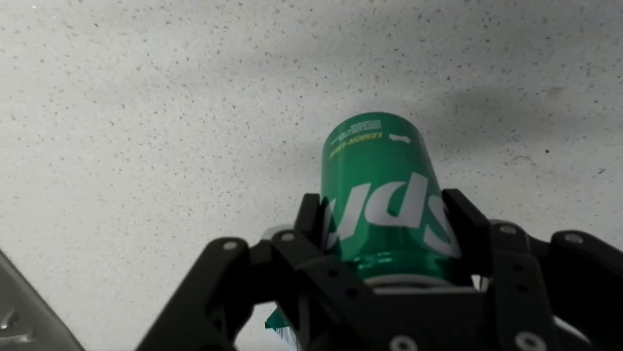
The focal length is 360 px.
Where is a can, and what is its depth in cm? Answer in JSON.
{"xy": [388, 233], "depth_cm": 12.4}
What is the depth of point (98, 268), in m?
0.390
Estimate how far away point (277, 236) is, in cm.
12.2
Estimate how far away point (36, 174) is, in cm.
32.1
